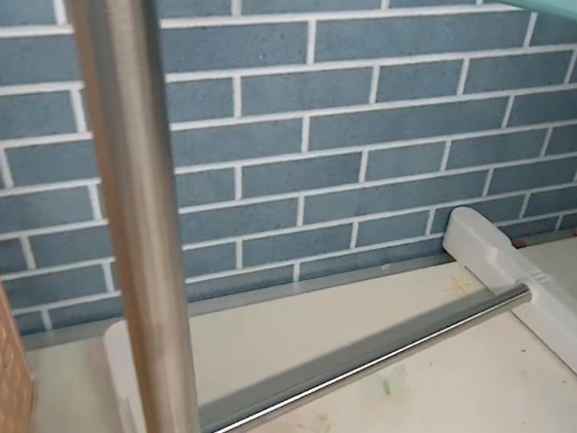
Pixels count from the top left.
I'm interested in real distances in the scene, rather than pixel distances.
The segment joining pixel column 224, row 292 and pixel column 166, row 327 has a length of 36 centimeters.
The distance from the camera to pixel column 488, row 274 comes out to 55 centimeters.
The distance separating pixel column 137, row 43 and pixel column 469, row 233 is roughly 50 centimeters.
